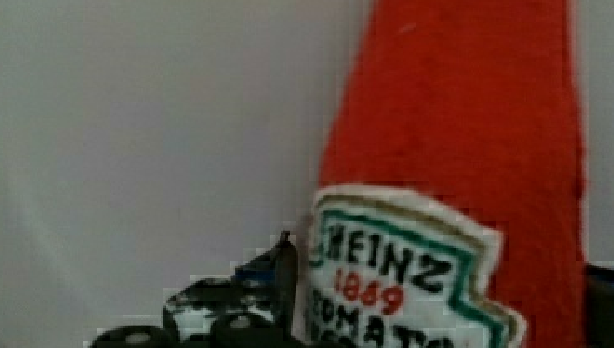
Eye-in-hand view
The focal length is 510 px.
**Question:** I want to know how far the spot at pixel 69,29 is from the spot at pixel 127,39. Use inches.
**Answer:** 0.7 inches

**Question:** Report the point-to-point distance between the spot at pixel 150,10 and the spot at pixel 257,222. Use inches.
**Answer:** 2.9 inches

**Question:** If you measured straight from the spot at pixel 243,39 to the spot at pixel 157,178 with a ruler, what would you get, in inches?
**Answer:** 2.0 inches

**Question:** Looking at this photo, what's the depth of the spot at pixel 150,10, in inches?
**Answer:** 6.1 inches

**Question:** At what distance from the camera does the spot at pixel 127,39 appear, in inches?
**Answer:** 6.1 inches

